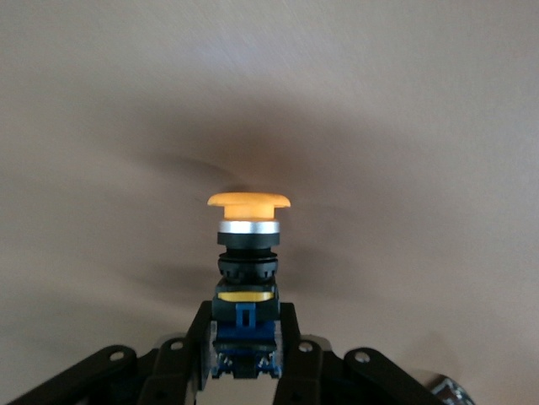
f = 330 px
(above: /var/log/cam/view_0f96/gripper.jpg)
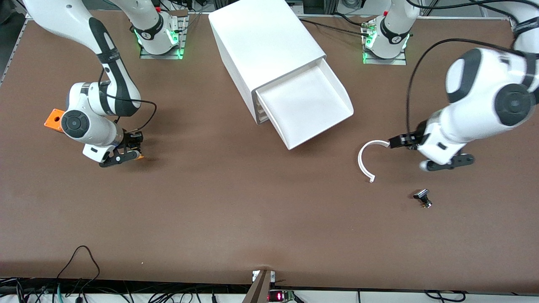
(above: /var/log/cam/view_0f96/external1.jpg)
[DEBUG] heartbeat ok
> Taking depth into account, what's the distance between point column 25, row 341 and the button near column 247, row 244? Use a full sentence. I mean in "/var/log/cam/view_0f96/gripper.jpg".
Taking depth into account, point column 25, row 341 and the button near column 247, row 244 are 19.0 cm apart.
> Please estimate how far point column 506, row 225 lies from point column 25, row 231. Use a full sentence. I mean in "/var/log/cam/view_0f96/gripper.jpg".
The distance separating point column 506, row 225 and point column 25, row 231 is roughly 28.6 cm.
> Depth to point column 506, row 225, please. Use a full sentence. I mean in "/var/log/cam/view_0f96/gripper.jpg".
The range from the camera to point column 506, row 225 is 19.3 cm.
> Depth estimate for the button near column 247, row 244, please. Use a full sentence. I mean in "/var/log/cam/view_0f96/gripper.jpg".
Looking through the camera, the button near column 247, row 244 is about 14.3 cm away.
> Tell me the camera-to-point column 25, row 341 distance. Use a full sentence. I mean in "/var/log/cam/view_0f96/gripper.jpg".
The camera is separated from point column 25, row 341 by 22.0 cm.
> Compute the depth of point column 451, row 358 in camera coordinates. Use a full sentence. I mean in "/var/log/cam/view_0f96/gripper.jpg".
The distance between the lens and point column 451, row 358 is 22.9 cm.
